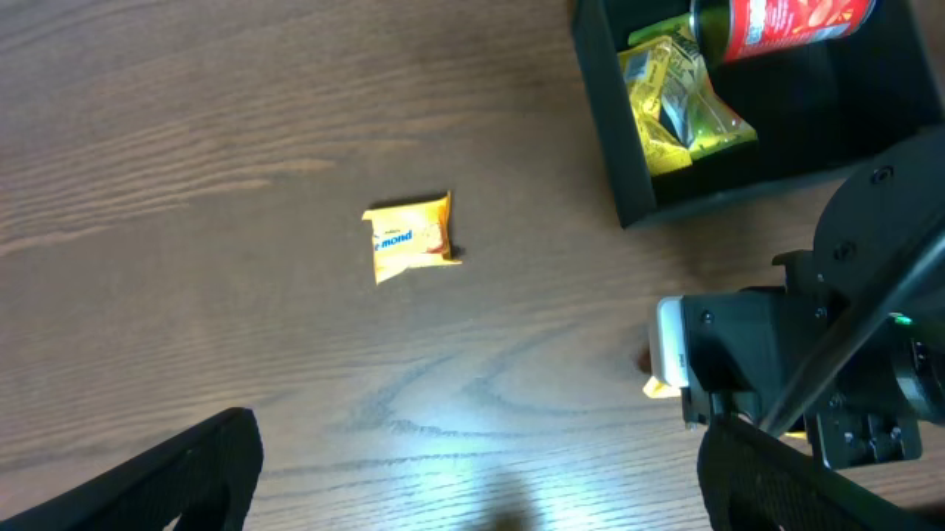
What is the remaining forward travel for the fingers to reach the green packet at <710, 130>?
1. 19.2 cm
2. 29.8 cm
2.
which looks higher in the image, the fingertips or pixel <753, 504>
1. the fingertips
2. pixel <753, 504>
1.
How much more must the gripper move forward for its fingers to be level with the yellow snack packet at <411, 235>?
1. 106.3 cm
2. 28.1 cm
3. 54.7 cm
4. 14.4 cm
2.
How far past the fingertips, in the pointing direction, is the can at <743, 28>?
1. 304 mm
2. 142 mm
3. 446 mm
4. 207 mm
1.
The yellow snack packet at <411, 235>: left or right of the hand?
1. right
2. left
2.
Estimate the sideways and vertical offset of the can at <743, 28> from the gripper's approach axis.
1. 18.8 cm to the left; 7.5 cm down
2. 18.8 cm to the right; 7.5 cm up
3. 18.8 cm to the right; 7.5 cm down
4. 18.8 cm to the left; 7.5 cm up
2.
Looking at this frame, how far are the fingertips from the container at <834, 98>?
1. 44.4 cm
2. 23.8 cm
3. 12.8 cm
1.
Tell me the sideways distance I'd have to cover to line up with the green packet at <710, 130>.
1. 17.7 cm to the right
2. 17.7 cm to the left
1.
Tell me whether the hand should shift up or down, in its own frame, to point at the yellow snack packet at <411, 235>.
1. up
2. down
2.
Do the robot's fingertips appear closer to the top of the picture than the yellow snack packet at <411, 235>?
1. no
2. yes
1.
